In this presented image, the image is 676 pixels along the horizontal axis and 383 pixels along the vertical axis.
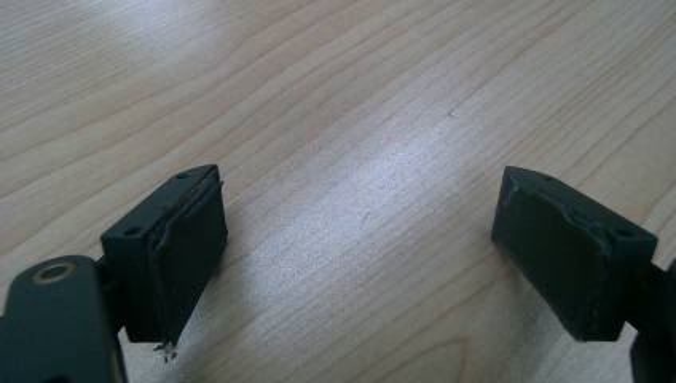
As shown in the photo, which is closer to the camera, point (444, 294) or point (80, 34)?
point (444, 294)

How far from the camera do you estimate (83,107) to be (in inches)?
4.74

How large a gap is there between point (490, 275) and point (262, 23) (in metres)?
0.12

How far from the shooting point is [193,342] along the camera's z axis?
90 mm

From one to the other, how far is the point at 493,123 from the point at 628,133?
0.05 m

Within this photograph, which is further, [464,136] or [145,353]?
[464,136]

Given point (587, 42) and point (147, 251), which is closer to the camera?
point (147, 251)

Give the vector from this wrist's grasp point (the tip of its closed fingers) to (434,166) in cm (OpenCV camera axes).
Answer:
(2.7, -0.4, 0.6)

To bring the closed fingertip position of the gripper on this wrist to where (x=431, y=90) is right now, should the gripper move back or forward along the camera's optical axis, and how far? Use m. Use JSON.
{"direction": "forward", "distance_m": 0.019}

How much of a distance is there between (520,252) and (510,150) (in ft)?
0.15

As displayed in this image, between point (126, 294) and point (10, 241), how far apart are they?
0.219 feet

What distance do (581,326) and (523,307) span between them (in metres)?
0.04

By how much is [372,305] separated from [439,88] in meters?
0.08

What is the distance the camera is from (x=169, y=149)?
0.375 feet

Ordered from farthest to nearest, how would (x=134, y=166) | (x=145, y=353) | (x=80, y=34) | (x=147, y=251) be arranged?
(x=80, y=34) → (x=134, y=166) → (x=145, y=353) → (x=147, y=251)

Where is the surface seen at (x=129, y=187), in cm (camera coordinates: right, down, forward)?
(-6.5, -0.1, 10.8)

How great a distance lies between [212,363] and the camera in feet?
0.29

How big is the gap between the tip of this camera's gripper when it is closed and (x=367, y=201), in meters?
0.009

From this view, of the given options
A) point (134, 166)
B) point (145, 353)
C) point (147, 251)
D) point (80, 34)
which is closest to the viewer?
point (147, 251)

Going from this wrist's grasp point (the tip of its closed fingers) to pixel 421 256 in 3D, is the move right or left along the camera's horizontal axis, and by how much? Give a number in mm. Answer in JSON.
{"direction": "right", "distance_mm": 20}

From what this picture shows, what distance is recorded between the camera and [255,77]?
5.02 inches

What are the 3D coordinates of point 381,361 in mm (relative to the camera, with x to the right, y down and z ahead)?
(11, 44, 89)

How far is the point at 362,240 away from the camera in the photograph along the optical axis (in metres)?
0.10

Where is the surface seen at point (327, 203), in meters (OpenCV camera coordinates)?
(-0.003, 0.004, 0.107)

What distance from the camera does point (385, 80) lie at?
12.8cm

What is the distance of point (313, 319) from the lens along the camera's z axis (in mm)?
93

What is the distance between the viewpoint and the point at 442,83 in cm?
12.8
